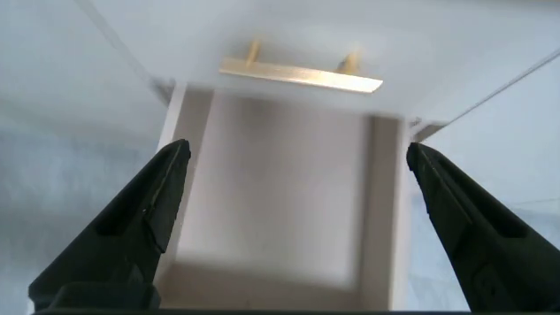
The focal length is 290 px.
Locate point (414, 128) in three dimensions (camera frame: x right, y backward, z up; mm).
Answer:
(217, -465, 47)

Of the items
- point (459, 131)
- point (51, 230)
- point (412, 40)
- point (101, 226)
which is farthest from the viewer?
point (51, 230)

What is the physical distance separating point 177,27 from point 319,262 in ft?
1.37

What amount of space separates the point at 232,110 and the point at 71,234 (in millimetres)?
726

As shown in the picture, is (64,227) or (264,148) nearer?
(264,148)

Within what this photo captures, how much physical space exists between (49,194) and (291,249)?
0.87m

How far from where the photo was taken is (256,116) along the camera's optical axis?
582mm

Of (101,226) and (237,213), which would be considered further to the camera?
(237,213)

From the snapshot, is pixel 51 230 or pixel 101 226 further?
pixel 51 230

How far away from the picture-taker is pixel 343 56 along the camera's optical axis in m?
0.30

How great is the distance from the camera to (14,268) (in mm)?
876

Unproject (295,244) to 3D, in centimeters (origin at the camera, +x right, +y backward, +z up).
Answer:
(2.6, -51.2, -15.4)

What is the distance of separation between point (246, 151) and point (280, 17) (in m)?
0.33

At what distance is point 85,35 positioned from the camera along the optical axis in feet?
1.05

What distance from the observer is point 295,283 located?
0.49 metres

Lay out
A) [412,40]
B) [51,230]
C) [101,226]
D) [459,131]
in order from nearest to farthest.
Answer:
[101,226]
[412,40]
[459,131]
[51,230]

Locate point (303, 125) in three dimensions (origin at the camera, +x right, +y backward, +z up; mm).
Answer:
(48, -585, 66)

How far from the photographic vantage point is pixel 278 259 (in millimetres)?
503

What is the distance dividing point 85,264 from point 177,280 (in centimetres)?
47.4

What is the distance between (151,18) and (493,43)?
0.32 metres

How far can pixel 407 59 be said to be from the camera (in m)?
0.30

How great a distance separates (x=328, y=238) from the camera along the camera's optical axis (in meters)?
0.52

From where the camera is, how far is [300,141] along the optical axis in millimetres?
575
